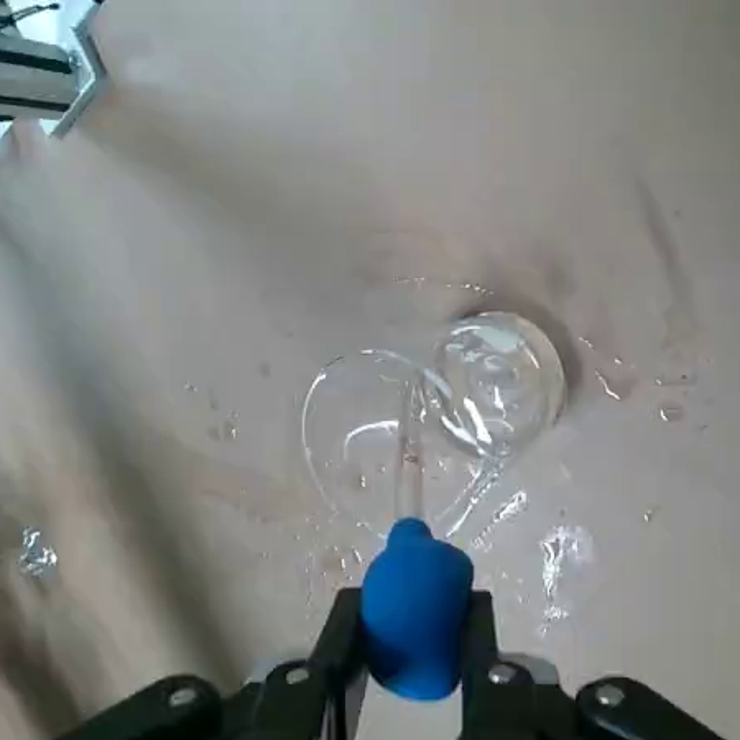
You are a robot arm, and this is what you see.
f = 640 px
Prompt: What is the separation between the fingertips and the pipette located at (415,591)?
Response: Around 2.4 cm

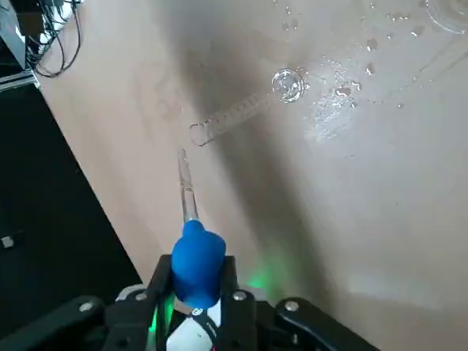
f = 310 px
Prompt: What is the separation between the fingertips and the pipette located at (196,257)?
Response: Around 2.4 cm

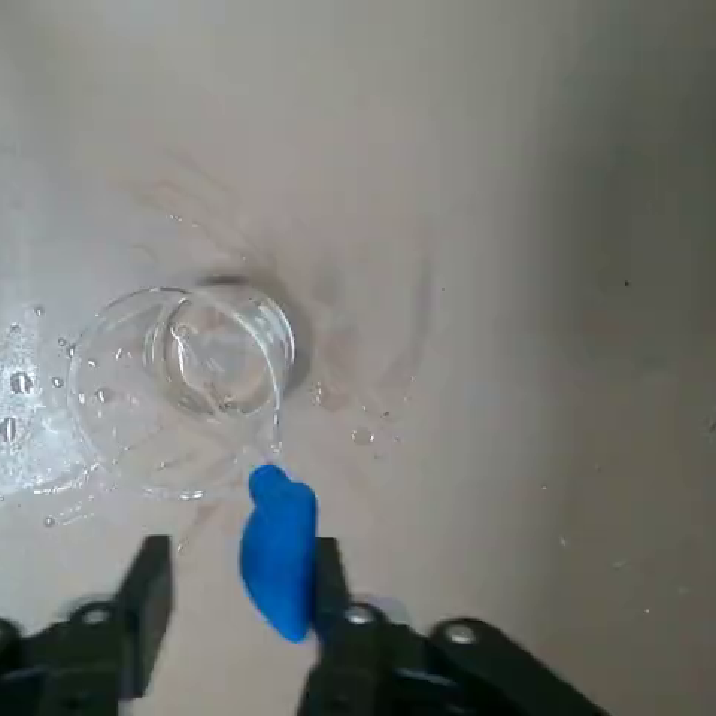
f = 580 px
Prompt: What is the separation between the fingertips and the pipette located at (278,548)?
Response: Around 2.3 cm

